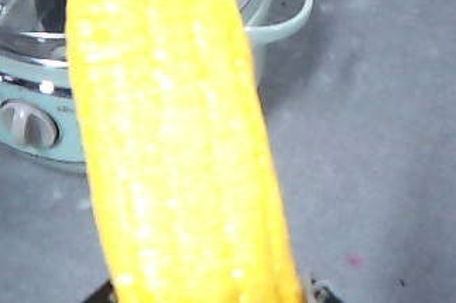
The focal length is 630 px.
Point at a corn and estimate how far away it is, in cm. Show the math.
Position in the image: (188, 207)
Endpoints: (92, 195), (273, 165)
Span in the image = √((273 - 92)² + (195 - 165)²) = 183 px
True span ≈ 3.3 cm
Depth = focal length × true span / span in the image = 630 × 3.3 / 183 = 11.4 cm
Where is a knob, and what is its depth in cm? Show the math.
Position in the image: (31, 126)
Endpoints: (1, 113), (56, 140)
Span in the image = √((56 - 1)² + (140 - 113)²) = 61 px
True span ≈ 3.9 cm
Depth = focal length × true span / span in the image = 630 × 3.9 / 61 = 40.3 cm
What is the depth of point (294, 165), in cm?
50.4
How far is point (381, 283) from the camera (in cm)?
45.0
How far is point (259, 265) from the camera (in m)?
0.111
